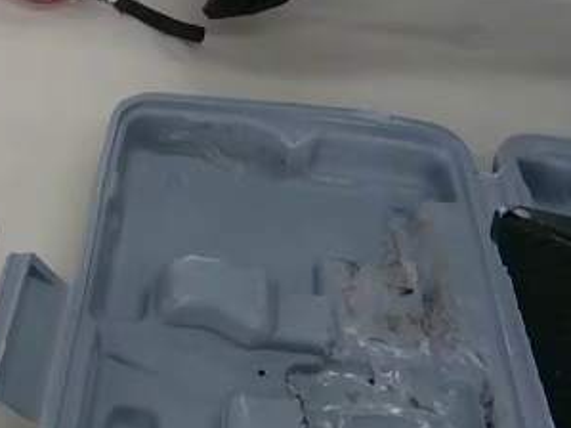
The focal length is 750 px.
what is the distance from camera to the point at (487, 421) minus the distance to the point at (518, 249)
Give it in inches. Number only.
4.3

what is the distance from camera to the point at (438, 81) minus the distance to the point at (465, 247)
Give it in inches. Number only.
2.9

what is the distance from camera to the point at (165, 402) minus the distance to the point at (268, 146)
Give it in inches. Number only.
-2.3

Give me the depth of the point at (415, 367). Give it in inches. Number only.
8.5

